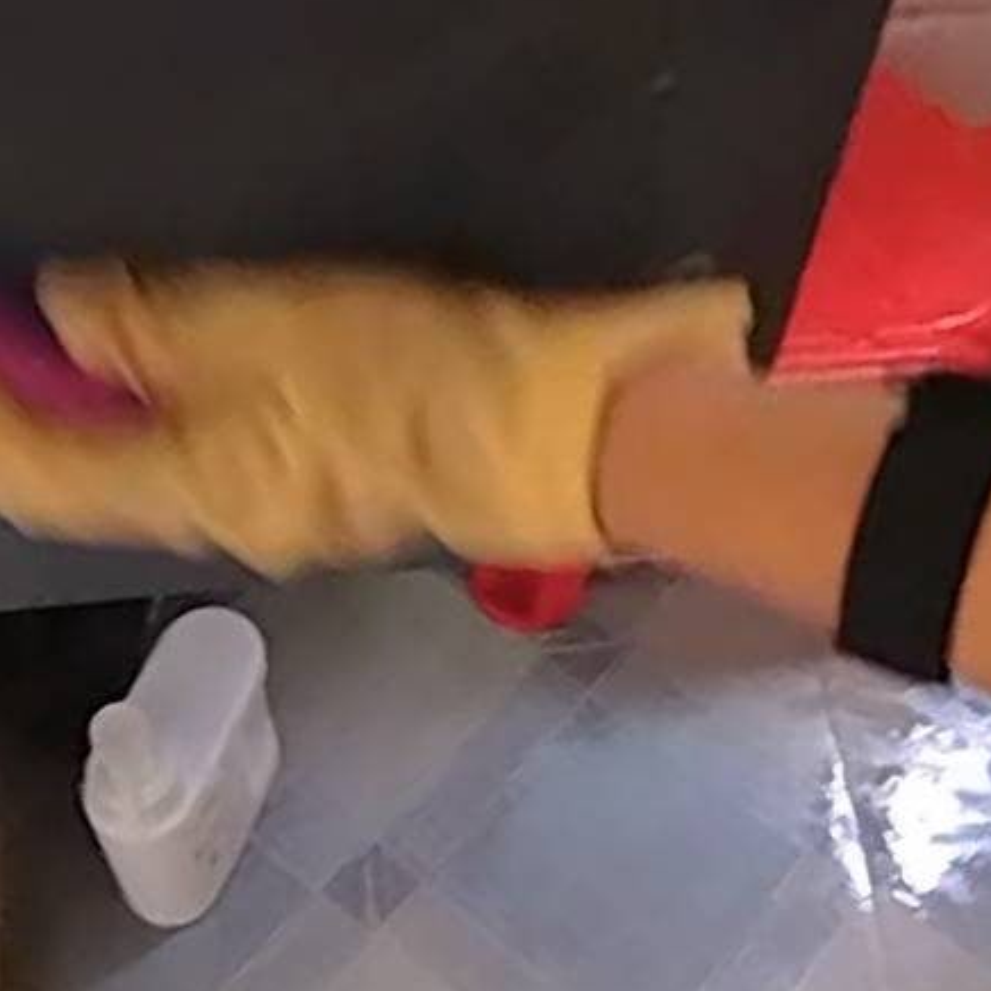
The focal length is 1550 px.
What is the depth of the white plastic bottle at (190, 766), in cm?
88.0
